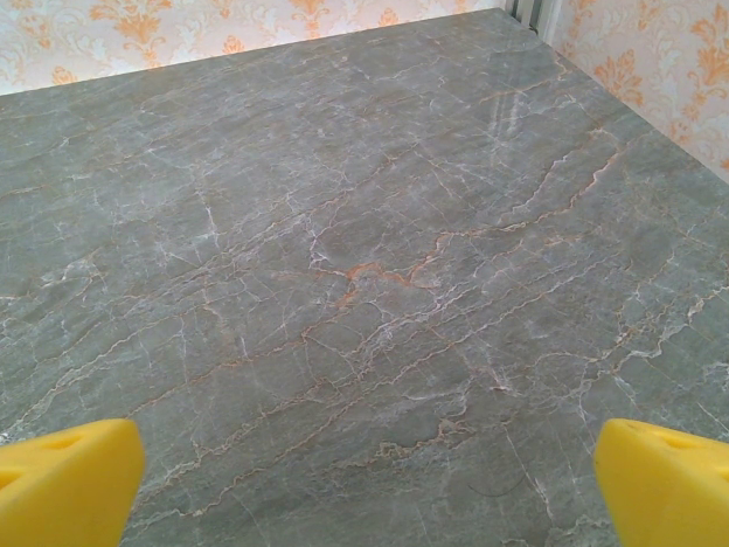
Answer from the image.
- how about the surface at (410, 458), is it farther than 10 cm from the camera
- yes
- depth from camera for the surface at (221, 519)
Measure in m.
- 0.151 m from the camera.
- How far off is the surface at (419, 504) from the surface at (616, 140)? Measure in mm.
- About 237 mm apart.
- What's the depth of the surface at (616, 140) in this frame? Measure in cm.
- I'd estimate 27.0 cm.
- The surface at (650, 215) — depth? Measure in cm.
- Around 22.9 cm.
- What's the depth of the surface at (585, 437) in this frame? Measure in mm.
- Roughly 161 mm.
